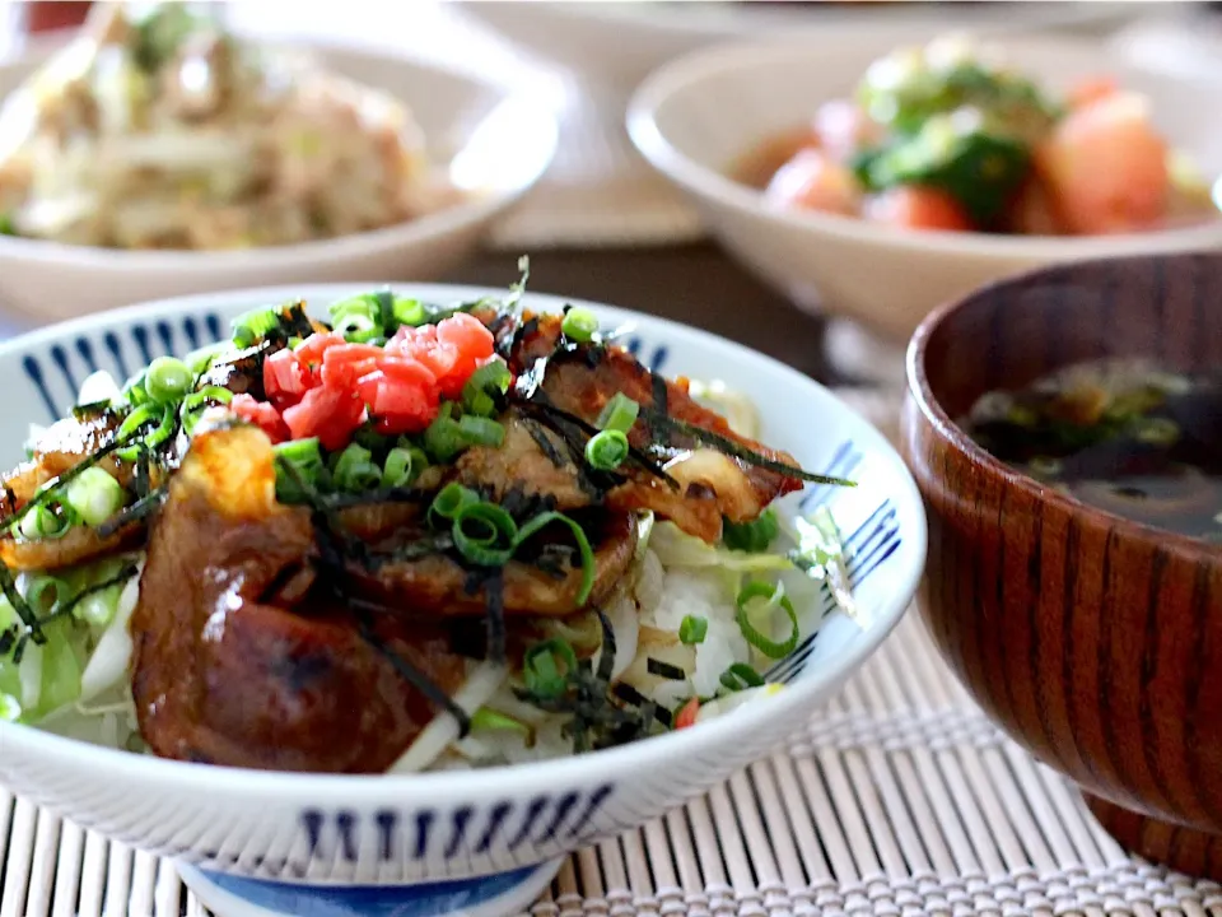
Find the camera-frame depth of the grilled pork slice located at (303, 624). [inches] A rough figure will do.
11 in.
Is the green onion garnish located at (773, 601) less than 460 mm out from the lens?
Yes
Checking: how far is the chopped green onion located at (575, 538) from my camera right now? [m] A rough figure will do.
0.30 m from the camera.
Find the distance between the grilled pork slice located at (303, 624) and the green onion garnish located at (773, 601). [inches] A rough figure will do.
Around 3 in, point to point.
